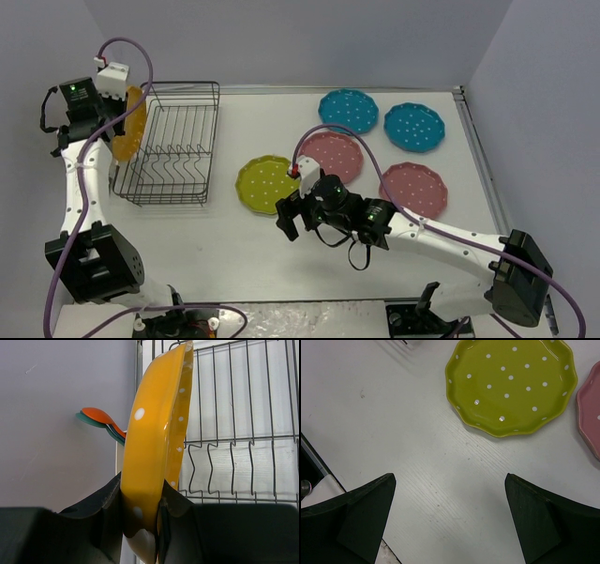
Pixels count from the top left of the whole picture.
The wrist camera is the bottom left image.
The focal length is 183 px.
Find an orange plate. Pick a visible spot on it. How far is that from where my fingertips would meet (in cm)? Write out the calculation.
Where the fingertips would meet: at (140, 475), depth ≈ 14.9 cm
Orange plate: at (156, 443), depth ≈ 8.3 cm
Ahead = object depth − fingertip depth = 8.3 − 14.9 = -6.6 cm
Right of the fingertips ≈ 1.0 cm
Down from the fingertips ≈ -2.2 cm
Straight-line distance = √(ahead² + right² + down²) = √((-6.6)² + 1.0² + (-2.2)²) = 7.0 cm
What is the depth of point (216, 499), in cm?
35.3
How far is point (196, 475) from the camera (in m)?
0.371
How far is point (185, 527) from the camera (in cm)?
4.5
